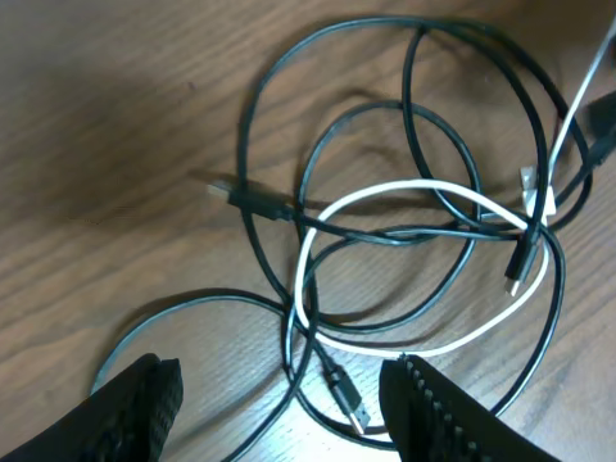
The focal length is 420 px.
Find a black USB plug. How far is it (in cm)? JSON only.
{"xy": [340, 385], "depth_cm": 22.6}
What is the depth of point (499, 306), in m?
0.245
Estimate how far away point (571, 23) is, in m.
0.264
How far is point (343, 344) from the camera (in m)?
0.230
